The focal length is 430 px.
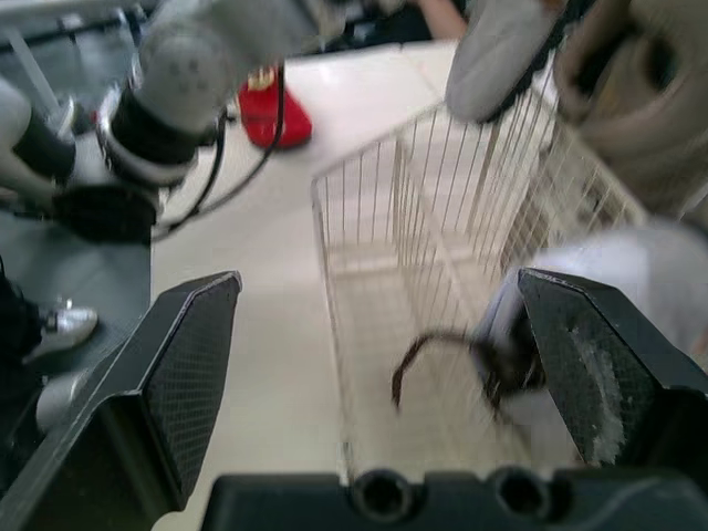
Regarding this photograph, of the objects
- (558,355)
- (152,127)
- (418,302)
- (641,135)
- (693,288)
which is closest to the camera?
(558,355)

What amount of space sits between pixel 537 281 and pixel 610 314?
27 millimetres

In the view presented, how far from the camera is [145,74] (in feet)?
0.78

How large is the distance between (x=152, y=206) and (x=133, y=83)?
8.3 centimetres

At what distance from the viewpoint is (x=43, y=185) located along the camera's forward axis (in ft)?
0.92

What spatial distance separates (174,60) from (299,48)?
0.213ft

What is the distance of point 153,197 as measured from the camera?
0.30 m

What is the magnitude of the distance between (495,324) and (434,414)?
18.6cm

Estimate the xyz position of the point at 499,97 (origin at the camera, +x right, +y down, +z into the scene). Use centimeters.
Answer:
(7.3, -8.3, 21.4)

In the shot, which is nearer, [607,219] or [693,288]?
[693,288]

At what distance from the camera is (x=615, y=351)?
67mm

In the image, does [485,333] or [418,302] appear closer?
[485,333]

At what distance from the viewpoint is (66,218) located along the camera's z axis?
29.3 cm

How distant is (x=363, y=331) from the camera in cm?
36.6

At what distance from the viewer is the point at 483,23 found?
0.20m

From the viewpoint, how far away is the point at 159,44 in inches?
8.74

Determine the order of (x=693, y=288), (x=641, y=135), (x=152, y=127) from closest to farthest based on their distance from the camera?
(x=693, y=288) < (x=641, y=135) < (x=152, y=127)

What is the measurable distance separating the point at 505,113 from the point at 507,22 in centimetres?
4.6

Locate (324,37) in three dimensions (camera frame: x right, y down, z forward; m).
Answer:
(-0.015, -0.120, 0.227)

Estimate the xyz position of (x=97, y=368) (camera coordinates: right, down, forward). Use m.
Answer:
(-0.037, 0.015, 0.063)

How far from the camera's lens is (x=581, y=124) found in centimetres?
20.6

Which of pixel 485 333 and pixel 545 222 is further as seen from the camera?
pixel 545 222
